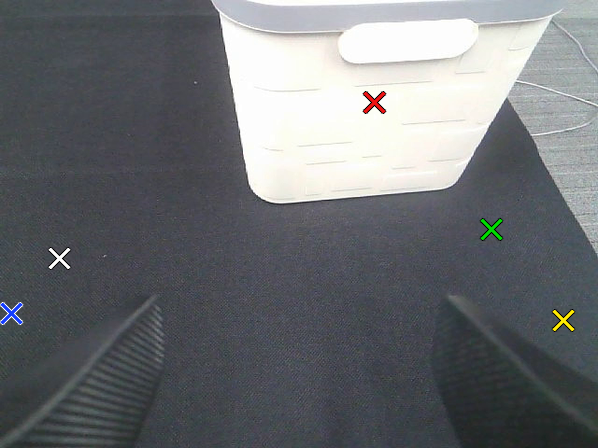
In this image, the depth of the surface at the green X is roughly 17.1 in.
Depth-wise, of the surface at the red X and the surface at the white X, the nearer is the surface at the red X.
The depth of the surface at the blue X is 14.5 in.
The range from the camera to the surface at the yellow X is 14.9 in.
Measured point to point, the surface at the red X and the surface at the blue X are 12.7 in apart.
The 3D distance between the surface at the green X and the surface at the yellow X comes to 3.8 in.
